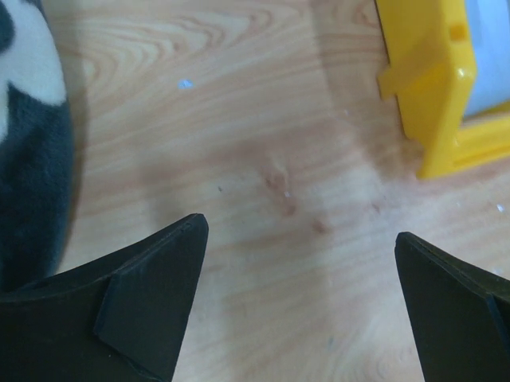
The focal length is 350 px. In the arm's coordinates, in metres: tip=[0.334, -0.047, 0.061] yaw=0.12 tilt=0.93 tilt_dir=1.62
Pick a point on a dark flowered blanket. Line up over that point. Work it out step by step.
Dark flowered blanket: at (2, 159)
Spot straight below the gripper: (288, 230)
Offset right in the picture ≈ -0.121 m
Offset up in the picture ≈ 0.030 m
Picture right, in the arm's axes = (cos(yaw), sin(yaw)) = (cos(0.12), sin(0.12)) = (0.993, 0.120)
Picture up, in the arm's axes = (-sin(yaw), cos(yaw)) = (-0.120, 0.993)
Move = offset right · picture right + offset up · picture up = -0.121 · (0.993, 0.120) + 0.030 · (-0.120, 0.993) = (-0.124, 0.015) m
Target = tip + move = (0.334, -0.047) + (-0.124, 0.015) = (0.210, -0.032) m
Distance to move = √((-0.124)² + 0.015²) = 0.125 m
Lined up already (within 0.02 m)? 0.125 ≥ 0.02, so no
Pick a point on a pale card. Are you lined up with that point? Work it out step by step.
Pale card: at (496, 48)
Spot straight below the gripper: (288, 230)
Offset right in the picture ≈ 0.122 m
Offset up in the picture ≈ 0.110 m
Picture right, in the arm's axes = (cos(yaw), sin(yaw)) = (cos(0.12), sin(0.12)) = (0.993, 0.120)
Picture up, in the arm's axes = (-sin(yaw), cos(yaw)) = (-0.120, 0.993)
Move = offset right · picture right + offset up · picture up = 0.122 · (0.993, 0.120) + 0.110 · (-0.120, 0.993) = (0.108, 0.124) m
Target = tip + move = (0.334, -0.047) + (0.108, 0.124) = (0.442, 0.077) m
Distance to move = √(0.108² + 0.124²) = 0.164 m
Lined up (within 0.02 m)? 0.164 ≥ 0.02, so no
